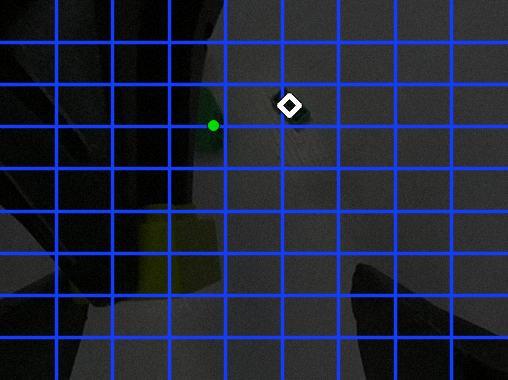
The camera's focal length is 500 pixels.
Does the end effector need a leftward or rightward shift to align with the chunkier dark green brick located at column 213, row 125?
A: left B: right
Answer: A
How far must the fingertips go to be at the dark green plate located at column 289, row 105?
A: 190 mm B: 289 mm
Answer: B
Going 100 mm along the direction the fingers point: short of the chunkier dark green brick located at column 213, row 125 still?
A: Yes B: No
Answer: A
